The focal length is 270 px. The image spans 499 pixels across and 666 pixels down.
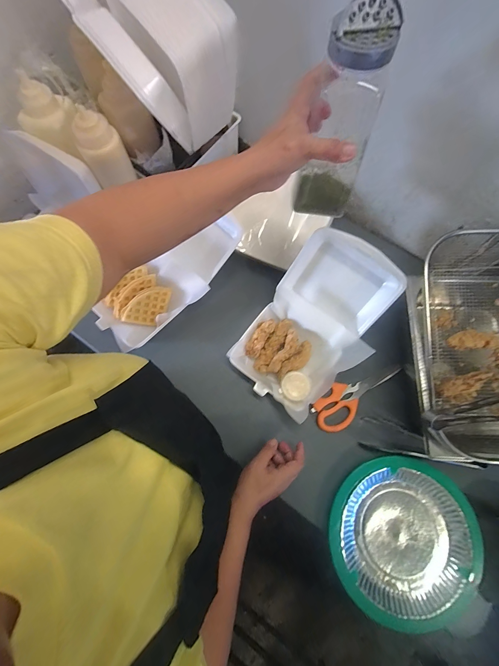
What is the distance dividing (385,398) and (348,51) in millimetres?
522

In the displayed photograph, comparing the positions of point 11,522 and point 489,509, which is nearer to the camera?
point 11,522

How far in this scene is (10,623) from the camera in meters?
0.136

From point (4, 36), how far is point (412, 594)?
1240 mm

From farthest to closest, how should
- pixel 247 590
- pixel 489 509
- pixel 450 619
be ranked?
pixel 247 590
pixel 489 509
pixel 450 619

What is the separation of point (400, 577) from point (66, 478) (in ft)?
1.872

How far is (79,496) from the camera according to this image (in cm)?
18.7

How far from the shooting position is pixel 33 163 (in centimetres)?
66.1

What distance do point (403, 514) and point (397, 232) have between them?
0.572 meters

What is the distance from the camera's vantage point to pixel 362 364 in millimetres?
564

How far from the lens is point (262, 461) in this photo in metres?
0.436

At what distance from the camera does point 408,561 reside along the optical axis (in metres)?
0.462

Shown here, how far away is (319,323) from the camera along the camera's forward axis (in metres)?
0.548

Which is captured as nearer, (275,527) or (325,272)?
(325,272)

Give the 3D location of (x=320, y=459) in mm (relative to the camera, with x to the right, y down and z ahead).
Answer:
(135, 240, 507)

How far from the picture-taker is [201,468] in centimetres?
41.9

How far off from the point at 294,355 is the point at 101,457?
0.395 meters

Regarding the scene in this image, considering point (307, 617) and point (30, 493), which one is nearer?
point (30, 493)

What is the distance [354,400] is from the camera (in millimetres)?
533

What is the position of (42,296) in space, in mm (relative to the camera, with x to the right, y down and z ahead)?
(-168, -30, 215)

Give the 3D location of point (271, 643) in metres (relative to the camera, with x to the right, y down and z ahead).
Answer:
(0.076, 1.072, 0.919)

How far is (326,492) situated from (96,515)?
1.357ft

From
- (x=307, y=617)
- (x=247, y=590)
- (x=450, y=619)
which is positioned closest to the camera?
(x=450, y=619)
